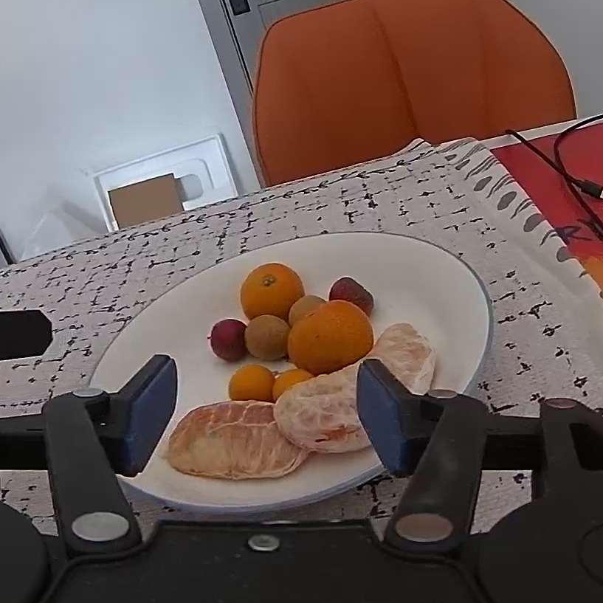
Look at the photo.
> Grasp planning: width of the orange at pixel <270, 290>?
3.7 cm
> Estimate depth: the orange at pixel <270, 290>.
31.4 cm
